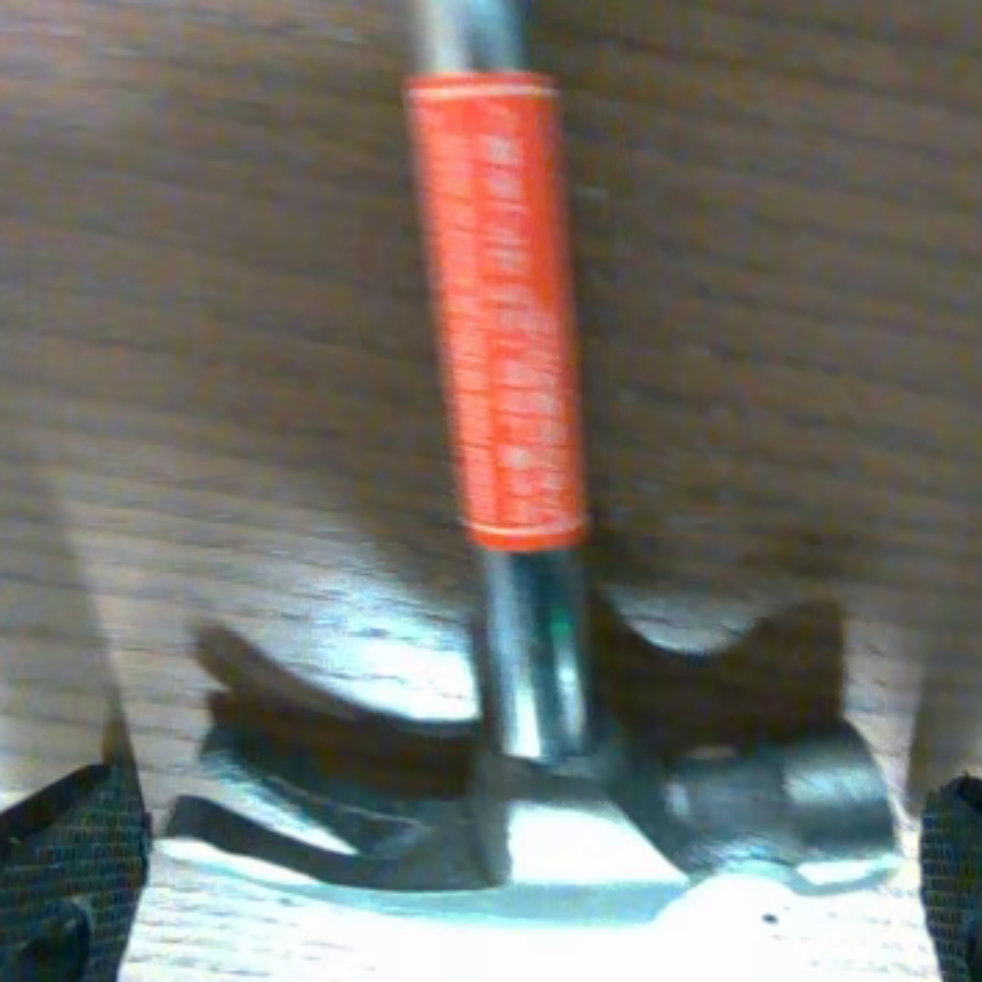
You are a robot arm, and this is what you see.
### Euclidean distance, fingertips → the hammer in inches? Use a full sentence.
Measured from the fingertips, the hammer is 0.6 inches away.

